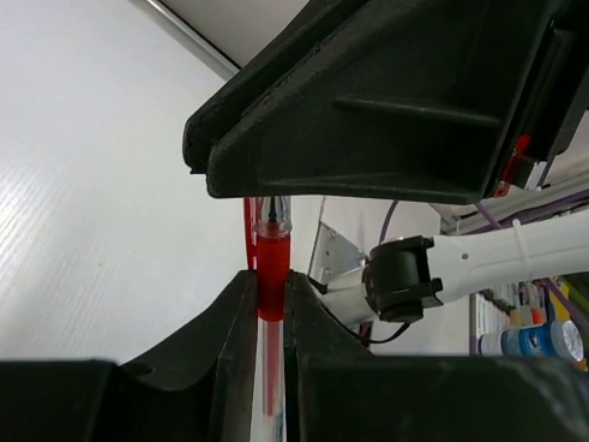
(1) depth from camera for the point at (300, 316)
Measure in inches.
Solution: 4.0 in.
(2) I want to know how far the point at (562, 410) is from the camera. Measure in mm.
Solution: About 32 mm from the camera.
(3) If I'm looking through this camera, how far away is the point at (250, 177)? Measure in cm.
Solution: It's 11.2 cm away.
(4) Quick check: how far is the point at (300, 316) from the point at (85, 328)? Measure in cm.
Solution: Approximately 36.5 cm.
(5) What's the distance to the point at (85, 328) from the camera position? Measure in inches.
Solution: I'd say 16.1 in.
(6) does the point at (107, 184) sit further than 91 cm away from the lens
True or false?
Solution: false
